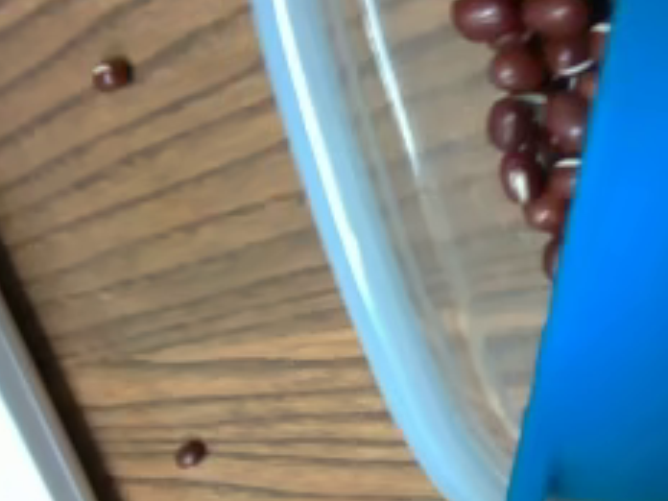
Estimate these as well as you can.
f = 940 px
I'd like the distance from the camera to the tub at [416, 263]. Answer in cm.
10.4
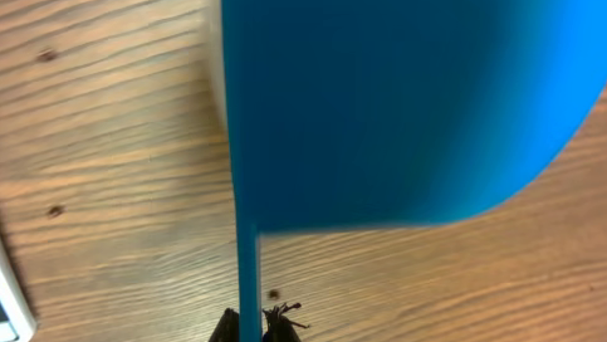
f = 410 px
I'd like the distance from the camera to the point at [136, 5]. Answer in cm.
22.6
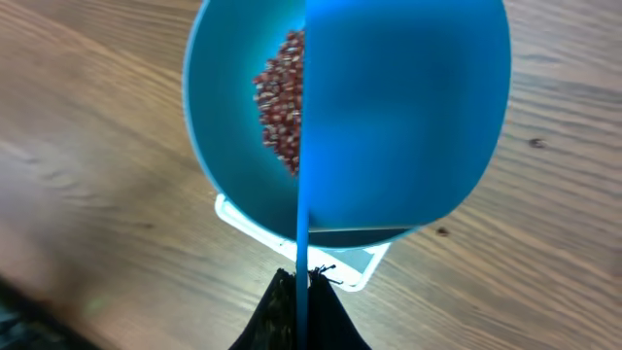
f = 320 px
I'd like the distance from the camera to the bowl at [229, 145]. Answer in cm.
20.8
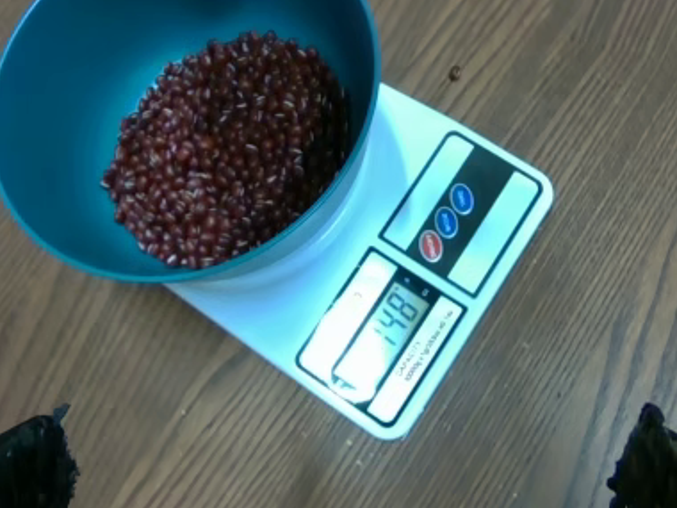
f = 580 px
I'd like the distance from the camera to the beans at [227, 147]. Answer in cm.
27.0
